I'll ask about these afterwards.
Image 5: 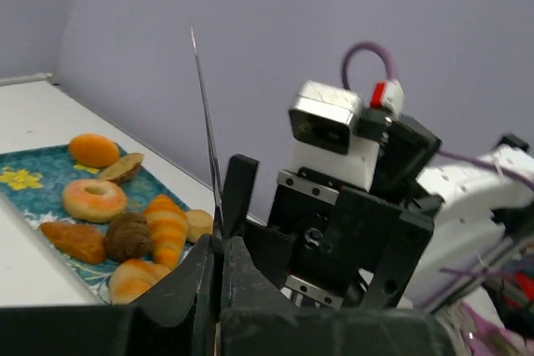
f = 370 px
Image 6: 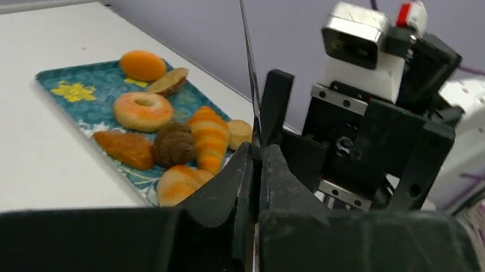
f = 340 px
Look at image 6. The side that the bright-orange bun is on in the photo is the left.
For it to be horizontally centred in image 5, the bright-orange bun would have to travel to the right.
